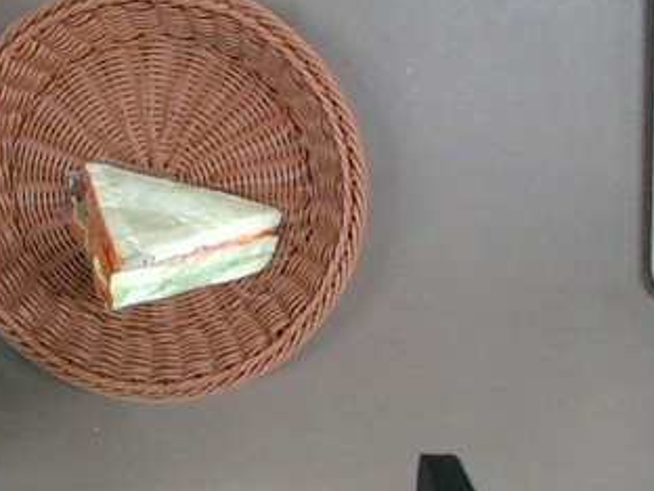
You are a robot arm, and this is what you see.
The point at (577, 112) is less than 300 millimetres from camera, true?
no
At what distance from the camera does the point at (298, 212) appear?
Roughly 594 millimetres from the viewpoint.
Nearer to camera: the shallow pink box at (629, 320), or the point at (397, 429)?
I can't spot any shallow pink box.
